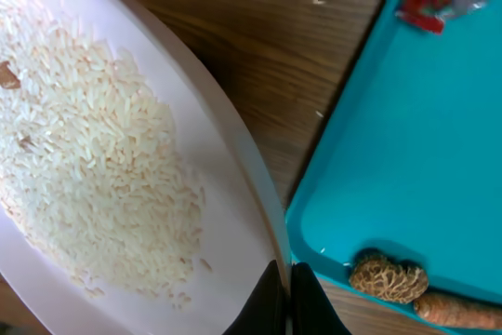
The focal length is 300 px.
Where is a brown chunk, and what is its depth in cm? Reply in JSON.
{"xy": [389, 277], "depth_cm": 25.5}
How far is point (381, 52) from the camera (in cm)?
21.4
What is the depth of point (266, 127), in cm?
24.8
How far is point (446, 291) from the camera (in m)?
0.282
